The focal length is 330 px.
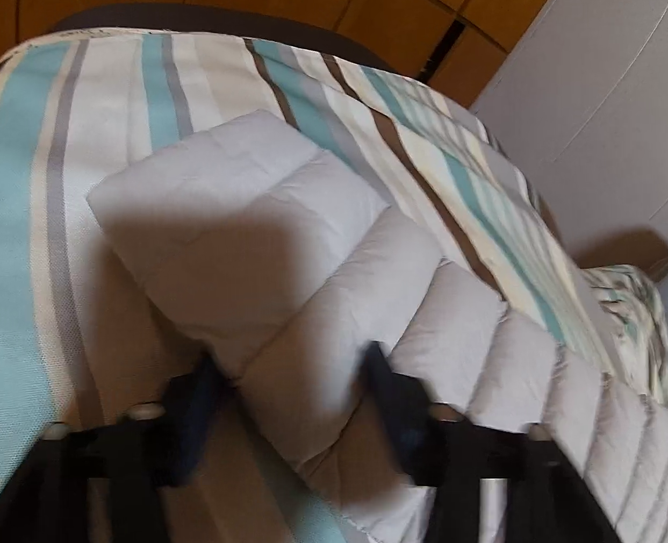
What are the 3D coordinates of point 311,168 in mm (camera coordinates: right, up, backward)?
(-11, 53, -164)

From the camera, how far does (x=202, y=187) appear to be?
0.131m

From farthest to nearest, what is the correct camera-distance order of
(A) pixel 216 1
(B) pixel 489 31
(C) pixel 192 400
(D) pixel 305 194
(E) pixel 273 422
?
1. (B) pixel 489 31
2. (A) pixel 216 1
3. (D) pixel 305 194
4. (E) pixel 273 422
5. (C) pixel 192 400

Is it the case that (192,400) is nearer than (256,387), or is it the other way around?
(192,400)

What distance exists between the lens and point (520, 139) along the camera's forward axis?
43.46 inches

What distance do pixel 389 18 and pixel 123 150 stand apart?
943 mm

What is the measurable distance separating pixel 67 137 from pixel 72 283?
3.67 inches

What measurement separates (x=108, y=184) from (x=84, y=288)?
4.5 cm

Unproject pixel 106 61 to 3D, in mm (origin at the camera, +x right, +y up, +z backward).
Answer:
(-171, 166, -174)

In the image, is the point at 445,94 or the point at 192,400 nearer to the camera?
the point at 192,400

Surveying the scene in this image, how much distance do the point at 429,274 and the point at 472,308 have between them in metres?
0.030

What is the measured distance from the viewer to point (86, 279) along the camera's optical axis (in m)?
0.102

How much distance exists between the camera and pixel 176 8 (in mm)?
351

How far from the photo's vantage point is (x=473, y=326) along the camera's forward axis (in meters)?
0.158

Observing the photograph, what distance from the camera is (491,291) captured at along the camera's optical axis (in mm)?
179

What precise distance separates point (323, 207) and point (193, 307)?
2.93 inches

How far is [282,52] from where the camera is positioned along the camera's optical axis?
0.285 metres

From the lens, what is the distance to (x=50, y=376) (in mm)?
78

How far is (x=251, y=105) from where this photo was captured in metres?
0.213

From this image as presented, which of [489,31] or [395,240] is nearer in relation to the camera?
[395,240]

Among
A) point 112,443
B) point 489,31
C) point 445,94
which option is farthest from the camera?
point 445,94

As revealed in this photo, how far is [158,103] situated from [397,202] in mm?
172

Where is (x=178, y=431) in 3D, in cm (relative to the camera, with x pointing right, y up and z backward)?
(-3.7, -3.9, -6.7)
